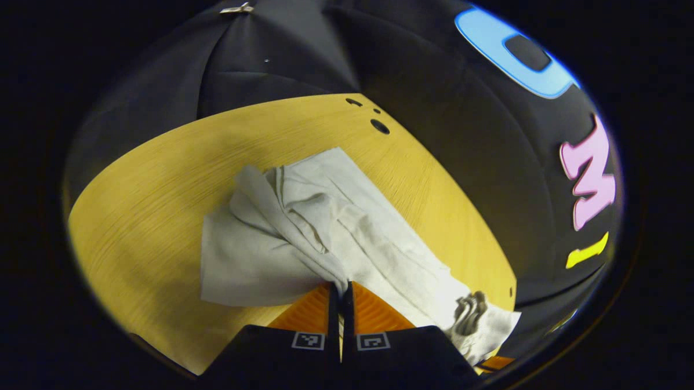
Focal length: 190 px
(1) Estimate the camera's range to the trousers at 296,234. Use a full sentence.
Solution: The range from the camera to the trousers at 296,234 is 14.0 cm.
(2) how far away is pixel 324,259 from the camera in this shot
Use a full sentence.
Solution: Measured from the camera, pixel 324,259 is 14.0 cm away.
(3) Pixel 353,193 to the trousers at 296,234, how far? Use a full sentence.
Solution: A straight line from pixel 353,193 to the trousers at 296,234 would be 9.8 cm long.
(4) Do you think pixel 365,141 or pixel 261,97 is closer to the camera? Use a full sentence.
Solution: Measured from the camera, the closer of pixel 365,141 and pixel 261,97 is pixel 365,141.
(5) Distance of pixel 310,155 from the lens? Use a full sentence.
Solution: The z-distance from the camera to pixel 310,155 is 22.7 cm.
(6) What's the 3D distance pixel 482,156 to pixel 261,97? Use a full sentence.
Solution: The distance from pixel 482,156 to pixel 261,97 is 66.2 cm.
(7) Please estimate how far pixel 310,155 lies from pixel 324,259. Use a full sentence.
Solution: The segment joining pixel 310,155 and pixel 324,259 has a length of 14.8 cm.
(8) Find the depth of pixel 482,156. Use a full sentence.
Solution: Pixel 482,156 lies at roughly 39.2 cm from the camera.
